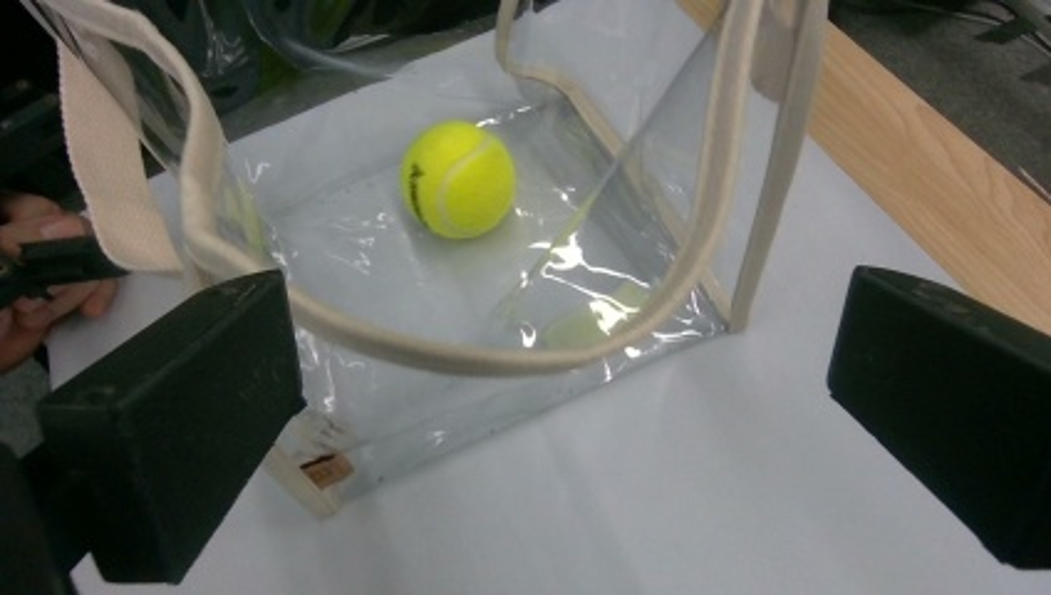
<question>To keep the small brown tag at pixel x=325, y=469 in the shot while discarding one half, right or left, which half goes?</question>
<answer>right</answer>
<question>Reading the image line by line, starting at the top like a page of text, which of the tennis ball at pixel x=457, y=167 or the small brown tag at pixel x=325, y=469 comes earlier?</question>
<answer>the tennis ball</answer>
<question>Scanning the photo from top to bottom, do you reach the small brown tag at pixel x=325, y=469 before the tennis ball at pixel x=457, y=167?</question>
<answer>no</answer>
